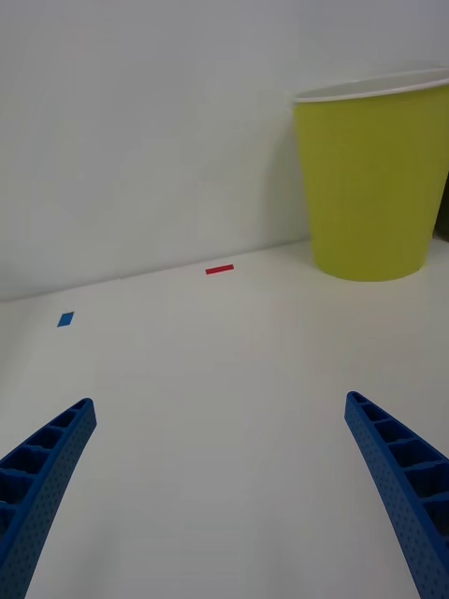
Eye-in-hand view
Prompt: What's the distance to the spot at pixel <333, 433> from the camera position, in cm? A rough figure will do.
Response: 30 centimetres

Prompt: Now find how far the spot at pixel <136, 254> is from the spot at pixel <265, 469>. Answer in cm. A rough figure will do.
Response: 43 centimetres

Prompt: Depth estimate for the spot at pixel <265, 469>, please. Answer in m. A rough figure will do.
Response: 0.29 metres

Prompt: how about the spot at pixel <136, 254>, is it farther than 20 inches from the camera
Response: Yep

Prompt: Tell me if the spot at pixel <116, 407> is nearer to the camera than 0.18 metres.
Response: Nope

